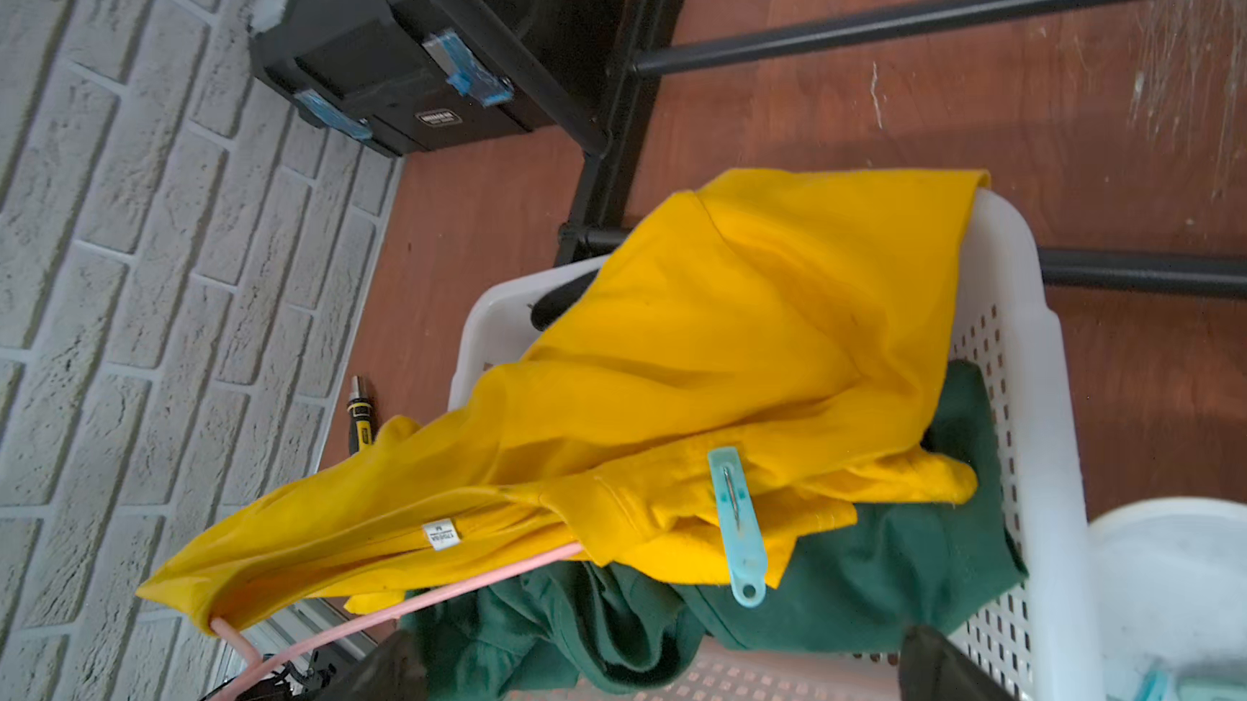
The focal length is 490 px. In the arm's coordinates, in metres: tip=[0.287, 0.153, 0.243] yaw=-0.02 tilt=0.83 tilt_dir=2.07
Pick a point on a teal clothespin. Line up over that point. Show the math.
Teal clothespin: pixel (744, 545)
Going straight down, the gripper lands at: (823, 570)
Error right in the picture ≈ -0.019 m
Error up in the picture ≈ 0.013 m
Picture right, in the arm's axes = (cos(yaw), sin(yaw)) = (cos(-0.02), sin(-0.02)) = (1.000, -0.020)
Picture up, in the arm's axes = (-sin(yaw), cos(yaw)) = (0.020, 1.000)
Move = error right × picture right + error up × picture up = -0.019 × (1.000, -0.020) + 0.013 × (0.020, 1.000) = (-0.019, 0.013) m
New position = tip + move = (0.287, 0.153) + (-0.019, 0.013) = (0.268, 0.166) m
Length of the move = √((-0.019)² + 0.013²) = 0.023 m
Lined up already (within 0.02 m)? 0.023 ≥ 0.02, so no
